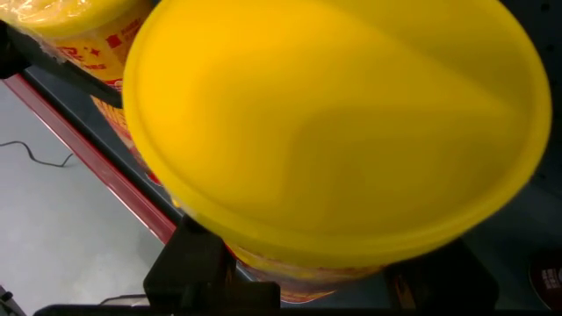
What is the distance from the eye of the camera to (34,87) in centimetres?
35.4

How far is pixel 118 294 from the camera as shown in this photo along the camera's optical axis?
1.057 meters

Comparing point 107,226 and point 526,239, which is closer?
point 526,239

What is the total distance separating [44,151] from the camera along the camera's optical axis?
1.287 metres

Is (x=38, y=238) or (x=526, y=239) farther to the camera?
(x=38, y=238)

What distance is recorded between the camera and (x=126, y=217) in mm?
1166

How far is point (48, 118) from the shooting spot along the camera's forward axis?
0.333 metres

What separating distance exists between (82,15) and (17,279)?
1423mm

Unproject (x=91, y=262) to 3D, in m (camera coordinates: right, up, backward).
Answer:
(-0.724, -0.399, -1.102)

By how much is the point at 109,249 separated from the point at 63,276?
0.596 ft

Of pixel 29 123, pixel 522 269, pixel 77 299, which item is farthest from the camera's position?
pixel 29 123

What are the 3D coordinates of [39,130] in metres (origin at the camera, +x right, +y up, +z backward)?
(-1.117, 0.132, -1.332)

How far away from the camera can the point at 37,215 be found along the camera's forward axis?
46.19 inches

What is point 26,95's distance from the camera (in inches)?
13.93

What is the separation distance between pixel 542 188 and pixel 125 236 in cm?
124.7

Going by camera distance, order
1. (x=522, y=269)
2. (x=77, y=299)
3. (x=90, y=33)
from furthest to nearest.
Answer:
1. (x=77, y=299)
2. (x=522, y=269)
3. (x=90, y=33)

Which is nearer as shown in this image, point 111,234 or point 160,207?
point 160,207

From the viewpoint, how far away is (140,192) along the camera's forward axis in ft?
0.959

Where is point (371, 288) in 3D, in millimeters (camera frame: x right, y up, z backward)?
(81, -115, -254)

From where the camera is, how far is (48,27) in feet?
0.370

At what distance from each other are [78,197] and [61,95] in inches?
41.81

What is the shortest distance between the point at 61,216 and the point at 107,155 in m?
1.136
